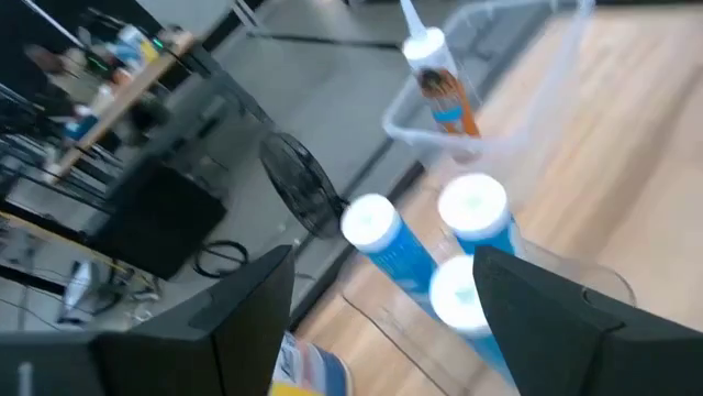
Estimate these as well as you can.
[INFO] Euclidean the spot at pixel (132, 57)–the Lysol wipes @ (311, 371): 252.9 centimetres.
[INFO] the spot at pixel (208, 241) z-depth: 234.9 centimetres.
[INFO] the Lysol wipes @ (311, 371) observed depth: 38.5 centimetres.
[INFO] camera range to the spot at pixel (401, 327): 46.6 centimetres.
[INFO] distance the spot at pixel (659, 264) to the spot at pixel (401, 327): 29.1 centimetres.
